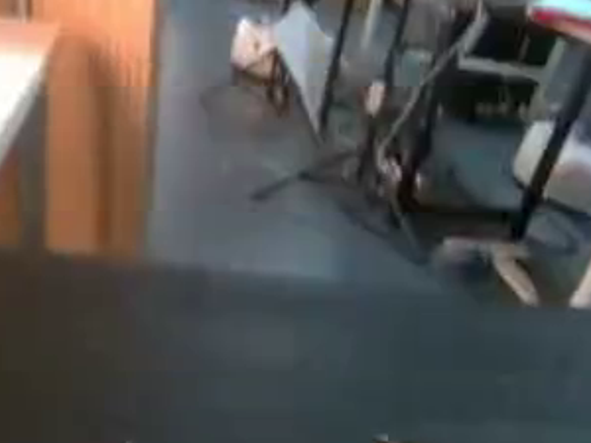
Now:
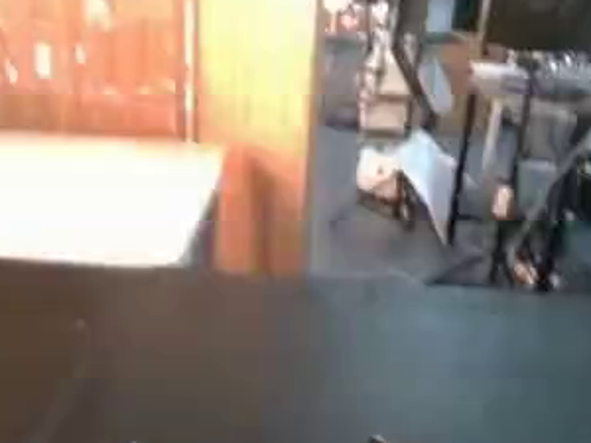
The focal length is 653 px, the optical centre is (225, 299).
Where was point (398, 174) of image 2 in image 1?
[274, 52]
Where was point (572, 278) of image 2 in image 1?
[434, 177]
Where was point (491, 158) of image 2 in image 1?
[369, 42]
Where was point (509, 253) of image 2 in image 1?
[377, 151]
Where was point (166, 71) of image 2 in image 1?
out of view
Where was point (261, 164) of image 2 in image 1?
[100, 53]
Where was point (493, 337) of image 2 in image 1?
[340, 360]
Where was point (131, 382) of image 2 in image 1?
out of view
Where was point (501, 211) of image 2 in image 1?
[373, 109]
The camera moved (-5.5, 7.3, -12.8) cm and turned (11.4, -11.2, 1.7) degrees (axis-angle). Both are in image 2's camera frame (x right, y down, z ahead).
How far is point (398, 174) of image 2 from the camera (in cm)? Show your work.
Match in image 1: (274, 52)
Lens distortion: small
Without the rotation = (274, 52) rotated by (-11.4, 11.2, -1.7) degrees = (395, 184)
Disparity in y = 184 − 174 = 10 px
Pixels from centre = 184 − 299 = -115 px
Depth = (focal length × move down − pixels from centre × move ahead) ÷ disparity = (653 × 7.3 − (-115) × (-12.8)) ÷ 10 = (4766.9 − 1472) ÷ 10 = 3294.9 ÷ 10 = 329.5 cm
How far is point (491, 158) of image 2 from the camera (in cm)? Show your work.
Match in image 1: (369, 42)
Lens distortion: small
Without the rotation = (369, 42) rotated by (-11.4, 11.2, -1.7) degrees = (492, 166)
Disparity in y = 166 − 158 = 8 px, too small to triangulate
Depth by eye ≈ 349.2 cm
